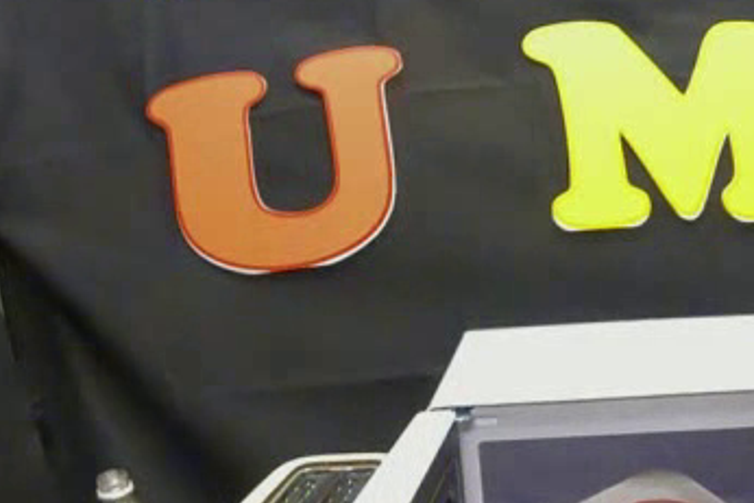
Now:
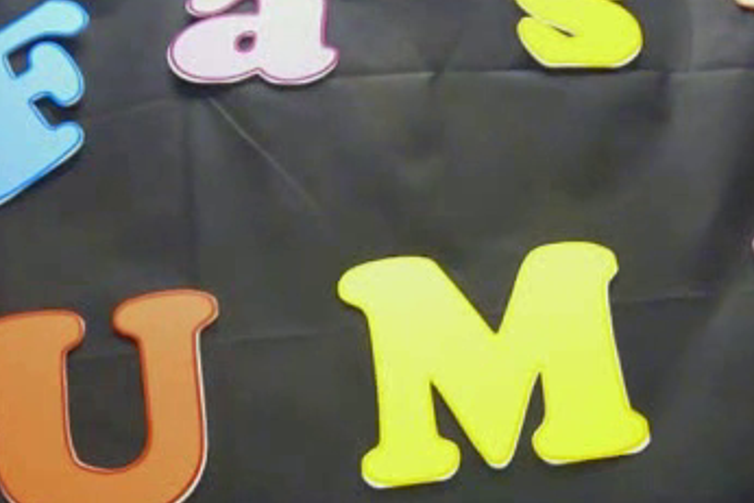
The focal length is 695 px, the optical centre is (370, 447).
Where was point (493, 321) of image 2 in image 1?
[680, 83]
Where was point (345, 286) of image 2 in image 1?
[529, 43]
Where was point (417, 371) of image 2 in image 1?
[606, 122]
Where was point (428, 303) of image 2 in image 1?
[613, 62]
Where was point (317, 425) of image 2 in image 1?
[506, 169]
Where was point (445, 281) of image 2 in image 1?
[629, 44]
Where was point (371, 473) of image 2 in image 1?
[562, 216]
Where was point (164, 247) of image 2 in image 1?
[342, 12]
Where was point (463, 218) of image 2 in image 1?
out of view
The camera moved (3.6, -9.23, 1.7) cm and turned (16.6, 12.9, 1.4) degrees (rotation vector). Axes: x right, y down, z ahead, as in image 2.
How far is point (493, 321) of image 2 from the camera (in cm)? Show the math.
Same point in image 1: (680, 83)
Lens distortion: too large to triangulate
Depth by eye ≈ 76.7 cm
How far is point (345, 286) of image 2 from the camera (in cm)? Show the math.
Same point in image 1: (529, 43)
Lens distortion: too large to triangulate
Depth by eye ≈ 75.9 cm
